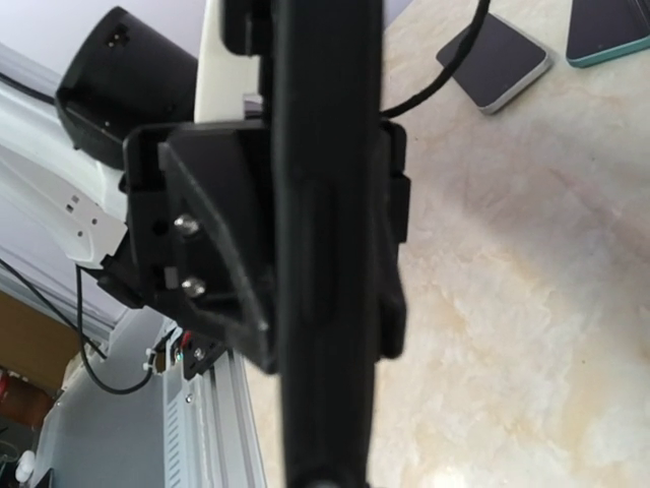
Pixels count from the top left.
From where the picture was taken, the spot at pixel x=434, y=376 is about 0.306 m away.
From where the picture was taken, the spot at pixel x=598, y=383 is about 0.226 m away.
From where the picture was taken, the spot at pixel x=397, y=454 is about 0.293 m away.
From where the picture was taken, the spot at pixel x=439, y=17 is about 0.560 m away.
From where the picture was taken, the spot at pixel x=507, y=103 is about 0.390 m away.
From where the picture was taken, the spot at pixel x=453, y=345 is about 0.307 m away.
